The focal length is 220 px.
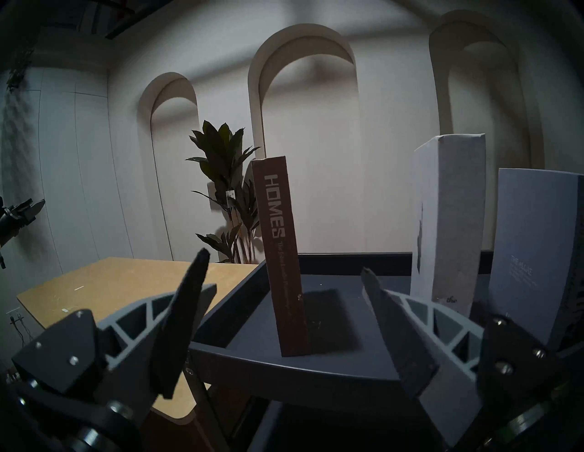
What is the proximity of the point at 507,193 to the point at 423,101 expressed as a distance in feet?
4.53

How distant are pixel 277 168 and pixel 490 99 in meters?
1.96

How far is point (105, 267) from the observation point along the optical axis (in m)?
1.01

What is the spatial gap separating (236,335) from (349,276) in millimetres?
296

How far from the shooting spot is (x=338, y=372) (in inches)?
8.08

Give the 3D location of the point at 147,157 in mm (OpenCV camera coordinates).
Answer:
(-1462, -709, 2136)

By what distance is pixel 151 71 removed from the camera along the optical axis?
180.3cm

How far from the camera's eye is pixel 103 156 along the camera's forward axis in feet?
6.63

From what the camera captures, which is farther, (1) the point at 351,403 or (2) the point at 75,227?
(2) the point at 75,227

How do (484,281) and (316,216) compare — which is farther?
(316,216)

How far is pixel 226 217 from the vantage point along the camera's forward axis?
189.2 cm

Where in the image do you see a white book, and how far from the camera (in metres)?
(452, 221), 0.164 metres

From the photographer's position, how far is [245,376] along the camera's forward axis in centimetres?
23.9

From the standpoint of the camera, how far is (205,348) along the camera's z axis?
255 mm

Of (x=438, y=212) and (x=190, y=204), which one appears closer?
(x=438, y=212)

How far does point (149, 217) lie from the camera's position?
85.65 inches

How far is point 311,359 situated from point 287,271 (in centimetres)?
13.4

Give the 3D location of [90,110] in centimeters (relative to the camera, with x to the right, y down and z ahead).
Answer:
(-200.7, -117.2, 181.9)
